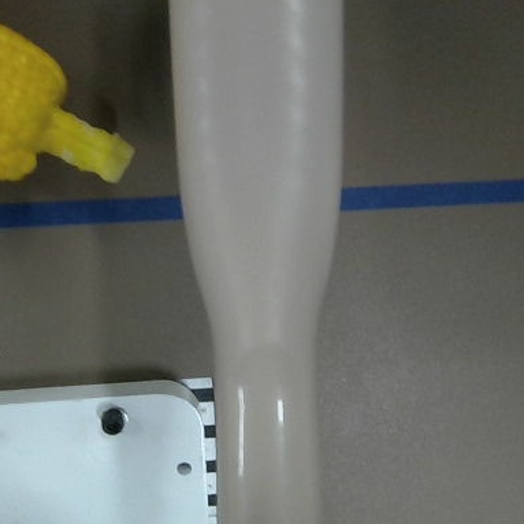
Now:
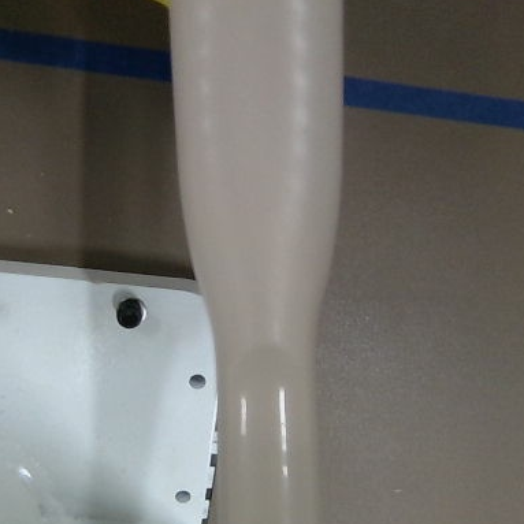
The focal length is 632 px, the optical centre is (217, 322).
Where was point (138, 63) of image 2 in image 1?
[86, 213]
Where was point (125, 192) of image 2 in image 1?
[93, 317]
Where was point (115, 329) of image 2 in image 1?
[103, 436]
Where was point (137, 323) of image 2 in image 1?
[121, 428]
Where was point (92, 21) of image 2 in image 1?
[41, 186]
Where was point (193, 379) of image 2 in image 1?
[180, 467]
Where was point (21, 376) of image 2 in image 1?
[28, 489]
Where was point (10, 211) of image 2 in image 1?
out of view
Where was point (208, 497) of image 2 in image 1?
out of view
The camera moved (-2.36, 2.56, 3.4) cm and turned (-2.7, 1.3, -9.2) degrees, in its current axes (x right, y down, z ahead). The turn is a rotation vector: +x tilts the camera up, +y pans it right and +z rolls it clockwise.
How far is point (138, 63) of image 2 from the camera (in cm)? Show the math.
Same point in image 1: (86, 213)
Lens distortion: small
Corrected for the turn = (86, 213) rotated by (2.7, -1.3, 9.2) degrees = (91, 161)
Disparity in y = 161 - 63 = 98 px
Pixels from centre = 161 - 322 = -161 px
Depth = (focal length · move down - pixels from centre · move ahead) / disparity = (632 · 2.56 - (-161) · 3.4) / 98 = (1617.92 - (-547.4)) / 98 = 2165.32 / 98 = 22.1 cm
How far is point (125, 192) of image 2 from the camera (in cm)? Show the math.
Same point in image 1: (93, 317)
Lens distortion: small
Corrected for the turn = (93, 317) rotated by (2.7, -1.3, 9.2) degrees = (83, 266)
Disparity in y = 266 - 192 = 74 px
Pixels from centre = 266 - 322 = -56 px
Depth = (focal length · move down - pixels from centre · move ahead) / disparity = (632 · 2.56 - (-56) · 3.4) / 74 = (1617.92 - (-190.4)) / 74 = 1808.32 / 74 = 24.4 cm
